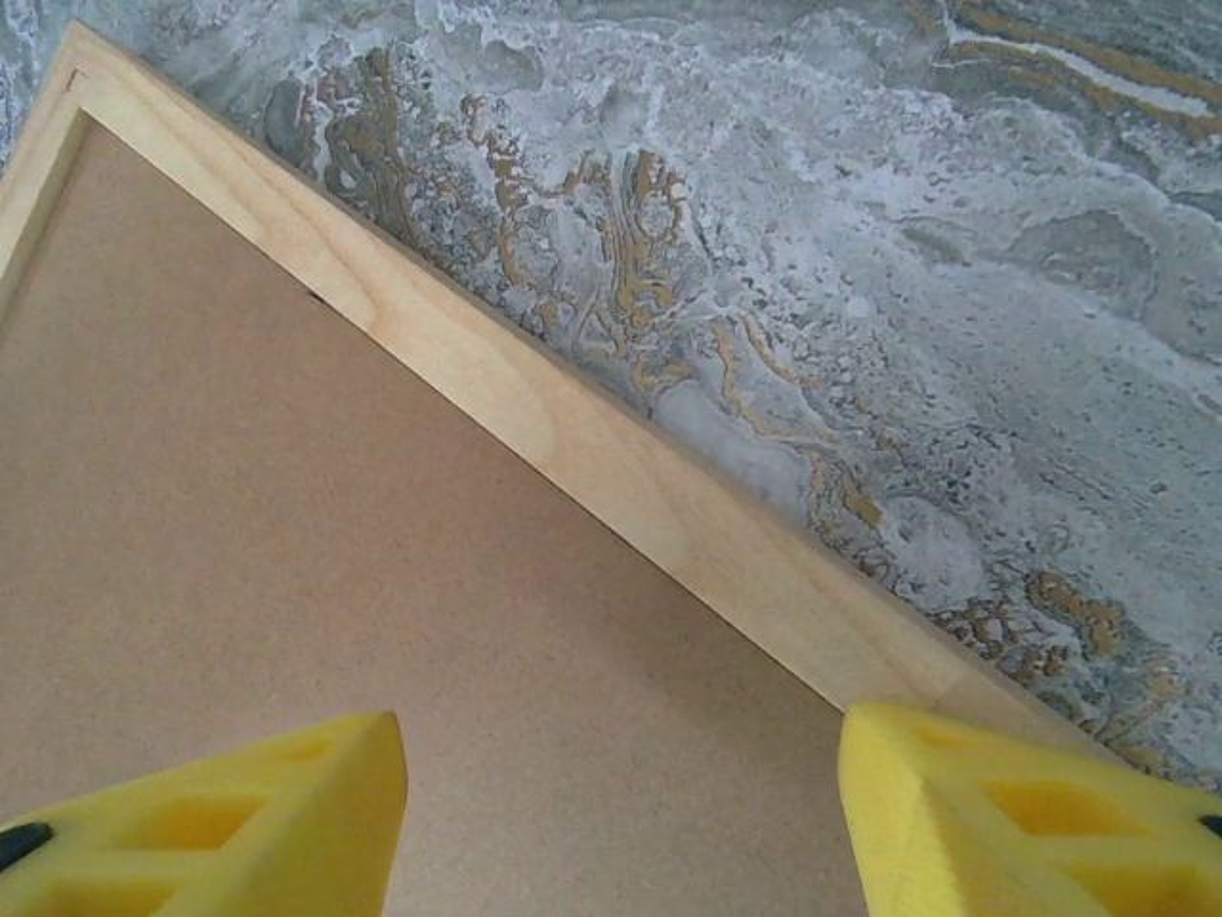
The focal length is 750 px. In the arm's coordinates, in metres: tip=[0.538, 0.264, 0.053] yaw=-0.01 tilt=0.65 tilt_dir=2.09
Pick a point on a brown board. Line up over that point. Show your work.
Brown board: at (260, 535)
Spot straight below the gripper: (685, 695)
Gap right in the image ~ -0.089 m
Gap up in the image ~ 0.027 m
Image right, in the arm's axes = (cos(yaw), sin(yaw)) = (cos(-0.01), sin(-0.01)) = (1.000, -0.010)
Image up, in the arm's axes = (-sin(yaw), cos(yaw)) = (0.010, 1.000)
Move = gap right * image right + gap up * image up = -0.089 * (1.000, -0.010) + 0.027 * (0.010, 1.000) = (-0.089, 0.028) m
Target = tip + move = (0.538, 0.264) + (-0.089, 0.028) = (0.449, 0.292) m
Distance to move = sqrt((-0.089)**2 + 0.028**2) = 0.093 m
Lined up to begin with (within 0.02 m)? 0.093 >= 0.02, so no
